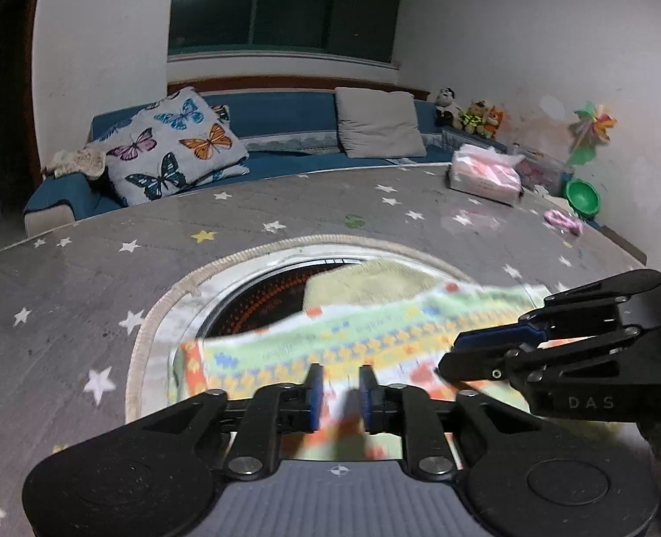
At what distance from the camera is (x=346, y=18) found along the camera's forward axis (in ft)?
7.439

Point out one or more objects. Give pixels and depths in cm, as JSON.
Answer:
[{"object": "pink tissue pack", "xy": [486, 178], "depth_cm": 49.8}, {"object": "table cover", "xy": [76, 292], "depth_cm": 23.6}, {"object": "plain grey cushion", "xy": [380, 121], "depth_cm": 188.5}, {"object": "green bowl", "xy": [582, 197], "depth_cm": 152.3}, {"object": "butterfly cushion", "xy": [172, 143], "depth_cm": 120.3}, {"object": "blue sofa", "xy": [273, 112], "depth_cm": 167.5}]

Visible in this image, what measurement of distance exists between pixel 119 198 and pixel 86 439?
125.2 cm

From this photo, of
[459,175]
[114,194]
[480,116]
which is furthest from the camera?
[480,116]

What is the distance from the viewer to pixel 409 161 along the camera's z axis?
193.2cm

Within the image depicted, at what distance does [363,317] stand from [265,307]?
0.257ft

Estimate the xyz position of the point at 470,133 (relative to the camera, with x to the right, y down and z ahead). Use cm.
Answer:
(101.6, -101.9, 211.7)

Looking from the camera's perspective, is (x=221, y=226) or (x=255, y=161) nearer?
(x=221, y=226)

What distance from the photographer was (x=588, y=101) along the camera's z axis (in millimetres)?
1353

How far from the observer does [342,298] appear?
25.6 cm

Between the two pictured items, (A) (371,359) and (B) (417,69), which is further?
(B) (417,69)

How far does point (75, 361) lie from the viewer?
0.177m

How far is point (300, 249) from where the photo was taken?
1.050 ft

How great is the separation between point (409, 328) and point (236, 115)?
1708mm

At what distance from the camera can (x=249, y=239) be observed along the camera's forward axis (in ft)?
1.077

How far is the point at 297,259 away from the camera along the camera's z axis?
30.5 centimetres

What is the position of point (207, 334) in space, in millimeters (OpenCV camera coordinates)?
(-89, 47, 222)

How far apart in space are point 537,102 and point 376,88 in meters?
1.289
